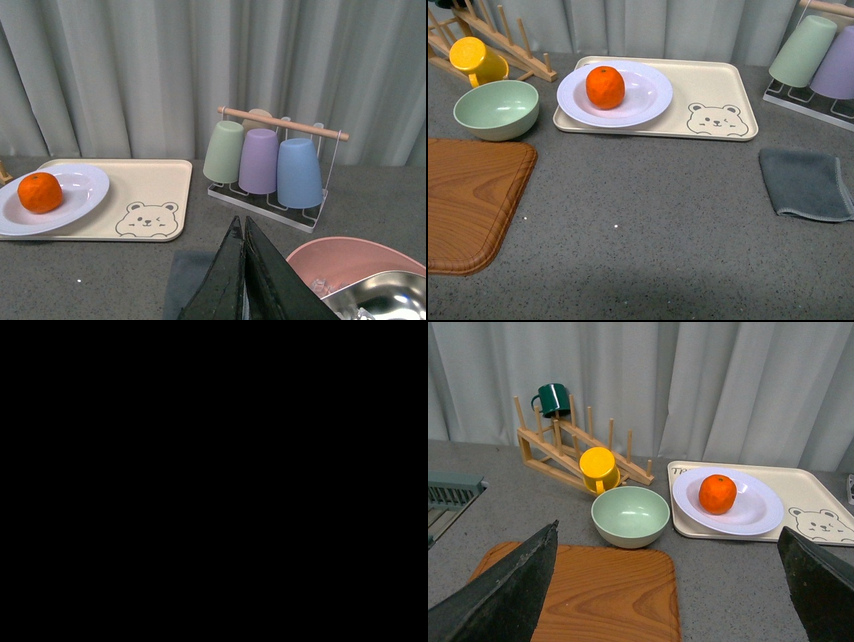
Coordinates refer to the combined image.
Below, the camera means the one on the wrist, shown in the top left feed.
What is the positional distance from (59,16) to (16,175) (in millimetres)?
389

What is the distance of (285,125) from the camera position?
0.484 metres

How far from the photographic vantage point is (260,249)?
8.0cm

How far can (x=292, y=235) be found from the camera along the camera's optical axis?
1.578 feet

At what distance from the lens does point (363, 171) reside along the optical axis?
0.678 meters

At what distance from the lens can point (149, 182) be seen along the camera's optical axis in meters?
0.628

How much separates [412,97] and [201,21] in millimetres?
521

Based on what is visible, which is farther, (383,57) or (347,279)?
(383,57)

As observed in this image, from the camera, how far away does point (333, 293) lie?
304 mm

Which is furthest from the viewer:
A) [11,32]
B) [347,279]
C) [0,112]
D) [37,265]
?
[0,112]

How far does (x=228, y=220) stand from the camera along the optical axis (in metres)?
0.517

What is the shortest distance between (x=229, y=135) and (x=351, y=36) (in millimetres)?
379

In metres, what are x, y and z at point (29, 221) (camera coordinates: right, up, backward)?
(-0.353, -0.112, -0.504)

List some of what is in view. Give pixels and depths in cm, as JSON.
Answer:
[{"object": "pink bowl", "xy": [346, 263], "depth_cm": 34.4}]

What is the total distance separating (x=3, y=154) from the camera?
739 mm

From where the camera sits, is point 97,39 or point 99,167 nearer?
point 97,39

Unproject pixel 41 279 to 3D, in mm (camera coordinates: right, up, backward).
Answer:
(-263, -177, -400)

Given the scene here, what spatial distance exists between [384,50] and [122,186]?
2.150 feet
